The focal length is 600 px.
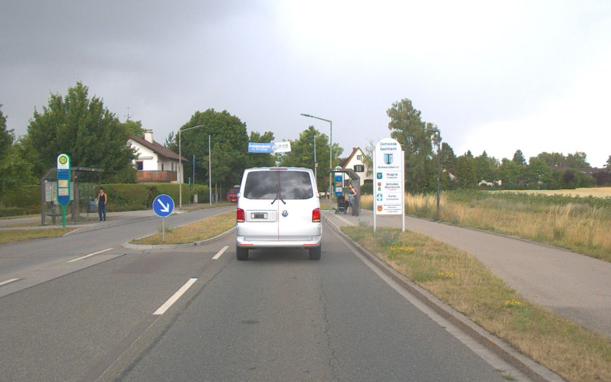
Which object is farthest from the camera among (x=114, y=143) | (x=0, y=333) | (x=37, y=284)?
(x=114, y=143)

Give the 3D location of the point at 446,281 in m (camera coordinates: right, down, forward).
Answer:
(2.12, 1.30, 9.00)

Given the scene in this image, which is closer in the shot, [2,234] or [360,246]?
[360,246]

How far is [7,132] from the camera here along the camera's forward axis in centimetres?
2347

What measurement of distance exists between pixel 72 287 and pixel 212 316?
3.28 m

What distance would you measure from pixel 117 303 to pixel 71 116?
83.0ft

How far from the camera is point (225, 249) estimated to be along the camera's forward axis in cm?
1520

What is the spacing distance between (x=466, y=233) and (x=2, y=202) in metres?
32.5

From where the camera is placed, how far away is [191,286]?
9531 mm

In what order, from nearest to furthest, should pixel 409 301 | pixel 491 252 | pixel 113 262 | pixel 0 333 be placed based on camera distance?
pixel 0 333, pixel 409 301, pixel 113 262, pixel 491 252

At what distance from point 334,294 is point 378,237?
7.41 metres

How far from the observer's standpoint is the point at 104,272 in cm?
1106

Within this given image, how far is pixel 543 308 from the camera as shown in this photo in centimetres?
713

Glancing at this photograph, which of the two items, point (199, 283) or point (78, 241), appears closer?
point (199, 283)

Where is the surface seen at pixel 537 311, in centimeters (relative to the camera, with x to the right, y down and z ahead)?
(264, 131, 683)

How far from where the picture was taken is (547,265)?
1153 cm

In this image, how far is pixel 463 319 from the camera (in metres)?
6.83

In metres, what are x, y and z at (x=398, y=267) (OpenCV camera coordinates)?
(1.68, 1.32, 10.81)

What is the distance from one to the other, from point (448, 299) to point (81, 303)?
16.0ft

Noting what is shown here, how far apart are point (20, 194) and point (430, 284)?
37.6m

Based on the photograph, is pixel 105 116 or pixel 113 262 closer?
pixel 113 262

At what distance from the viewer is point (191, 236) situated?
18511 millimetres

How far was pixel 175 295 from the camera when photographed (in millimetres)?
8534
